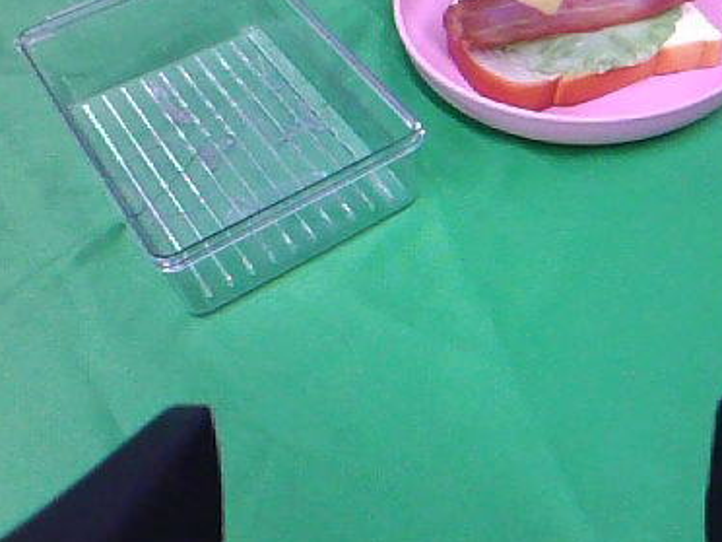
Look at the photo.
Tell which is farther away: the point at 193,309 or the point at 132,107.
The point at 132,107.

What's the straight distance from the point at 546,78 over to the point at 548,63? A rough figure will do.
~10 millimetres.

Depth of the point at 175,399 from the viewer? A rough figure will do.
~421 millimetres.

